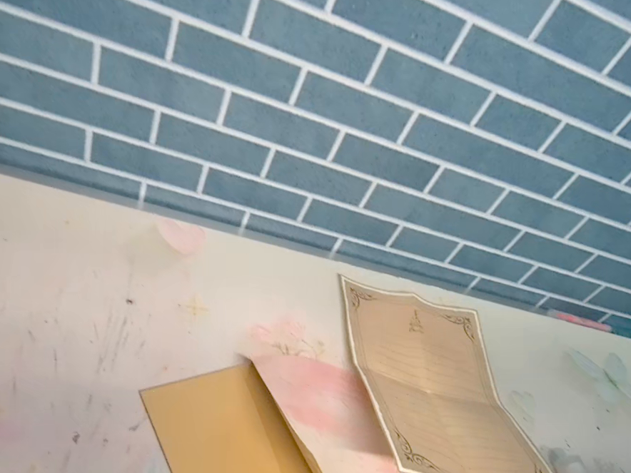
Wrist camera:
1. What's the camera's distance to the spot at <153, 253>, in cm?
Close to 47.7 cm.
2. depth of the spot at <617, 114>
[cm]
57.9 cm from the camera.
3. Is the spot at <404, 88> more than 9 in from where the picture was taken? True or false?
true
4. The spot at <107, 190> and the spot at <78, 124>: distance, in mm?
Roughly 70 mm in a straight line.
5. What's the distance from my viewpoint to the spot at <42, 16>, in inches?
Roughly 17.0 in from the viewpoint.
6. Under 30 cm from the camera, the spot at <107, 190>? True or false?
false
